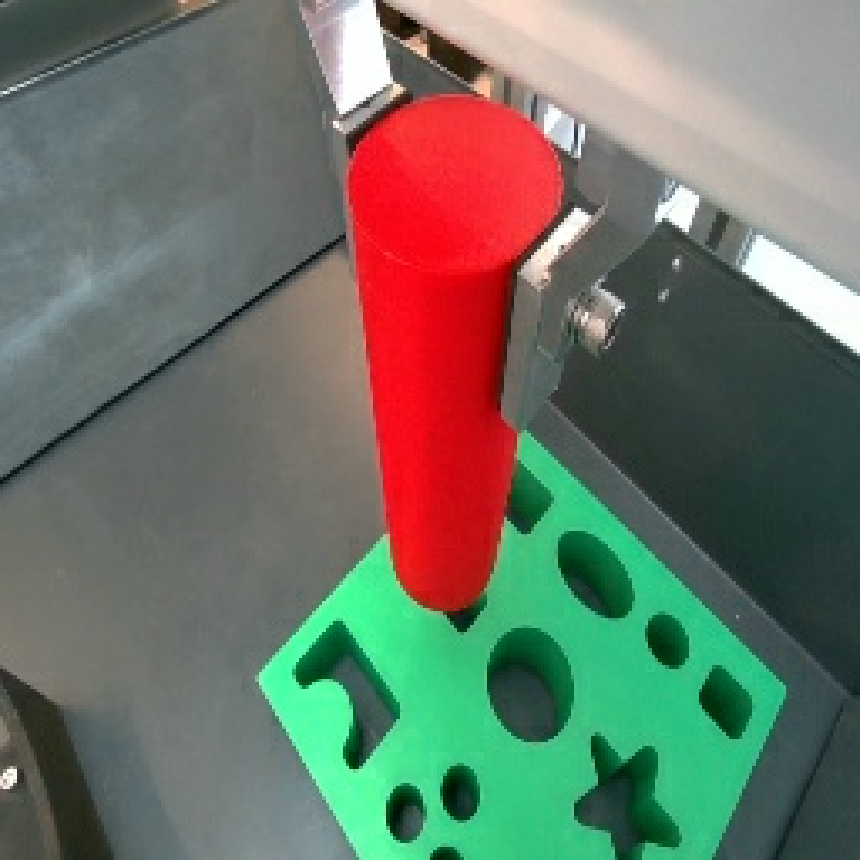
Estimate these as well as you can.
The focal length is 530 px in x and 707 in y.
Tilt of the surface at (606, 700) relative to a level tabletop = 0 deg
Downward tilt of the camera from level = 53 deg
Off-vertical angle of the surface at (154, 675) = 90 deg
